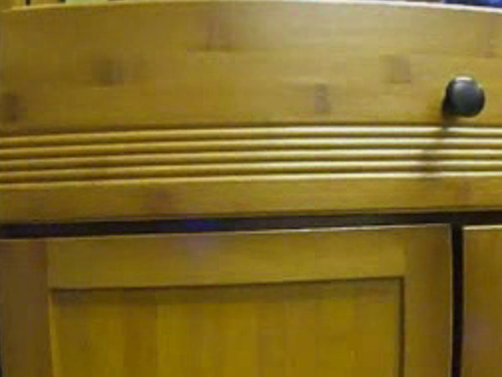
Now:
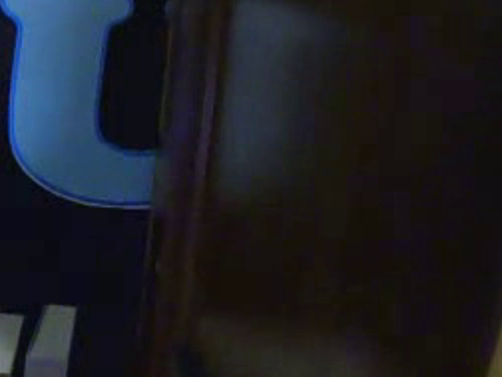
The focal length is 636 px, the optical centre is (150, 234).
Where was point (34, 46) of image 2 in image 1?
out of view
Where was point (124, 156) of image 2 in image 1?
hidden
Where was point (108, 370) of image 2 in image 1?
out of view
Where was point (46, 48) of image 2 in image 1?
out of view
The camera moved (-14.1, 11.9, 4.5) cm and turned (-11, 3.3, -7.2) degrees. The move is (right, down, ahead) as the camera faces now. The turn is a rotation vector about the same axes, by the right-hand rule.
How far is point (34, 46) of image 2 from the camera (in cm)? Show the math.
Match in image 1: out of view, so can't triangulate
Estimated depth ≈ 71.5 cm
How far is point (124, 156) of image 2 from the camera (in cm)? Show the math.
Match in image 1: hidden, so can't triangulate
Estimated depth ≈ 74.7 cm
